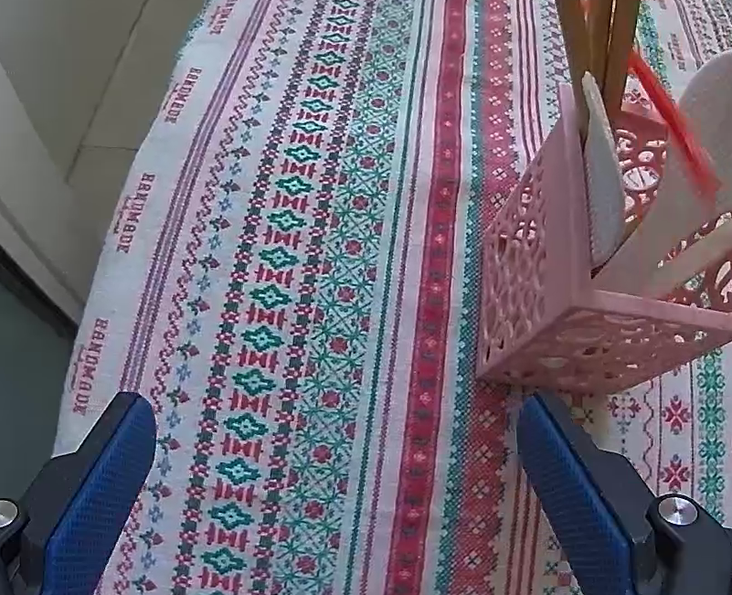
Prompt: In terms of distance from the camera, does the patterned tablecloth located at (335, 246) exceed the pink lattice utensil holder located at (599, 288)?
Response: Yes.

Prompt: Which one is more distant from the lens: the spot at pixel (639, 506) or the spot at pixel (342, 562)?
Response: spot at pixel (342, 562)

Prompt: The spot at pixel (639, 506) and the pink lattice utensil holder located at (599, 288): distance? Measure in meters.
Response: 0.084

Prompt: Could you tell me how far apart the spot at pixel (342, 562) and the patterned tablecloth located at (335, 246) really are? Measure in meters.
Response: 0.131

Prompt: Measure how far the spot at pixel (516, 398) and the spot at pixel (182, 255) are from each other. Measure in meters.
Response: 0.154

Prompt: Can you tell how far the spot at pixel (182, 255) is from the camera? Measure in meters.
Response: 0.230

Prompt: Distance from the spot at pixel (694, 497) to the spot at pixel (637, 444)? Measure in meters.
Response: 0.044

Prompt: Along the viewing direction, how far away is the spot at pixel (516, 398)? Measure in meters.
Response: 0.230

